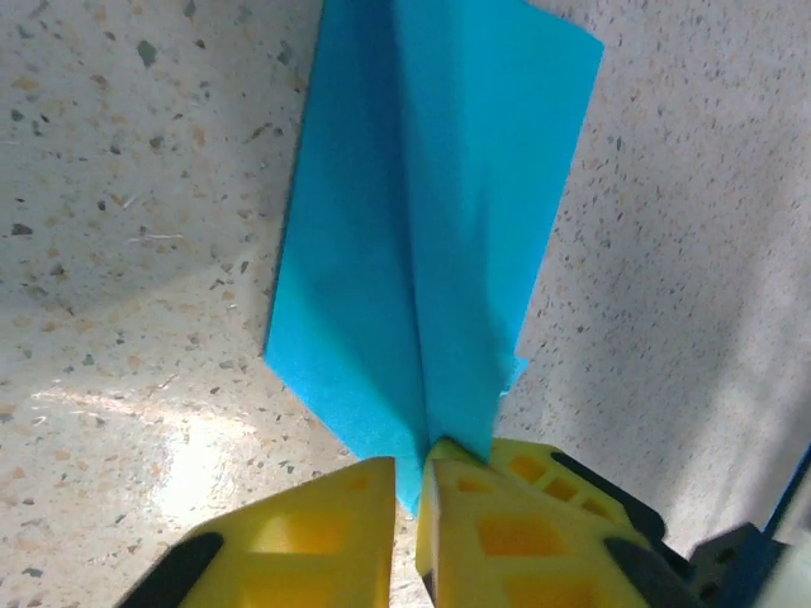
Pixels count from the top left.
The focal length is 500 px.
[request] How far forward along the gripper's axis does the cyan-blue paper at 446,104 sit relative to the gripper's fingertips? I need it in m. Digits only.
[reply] 0.071
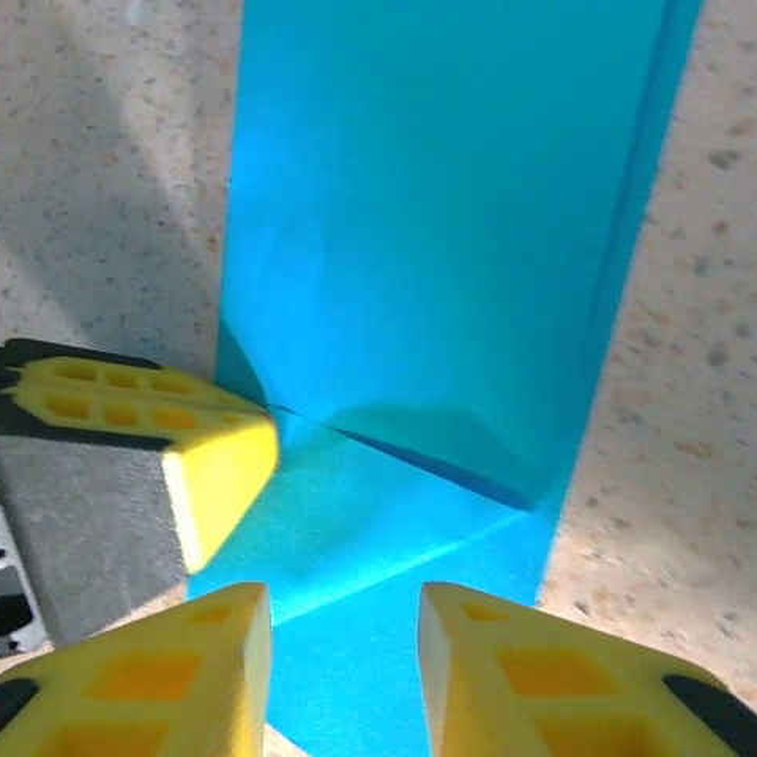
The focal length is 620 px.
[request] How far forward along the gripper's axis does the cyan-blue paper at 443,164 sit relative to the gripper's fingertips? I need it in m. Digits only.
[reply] 0.075
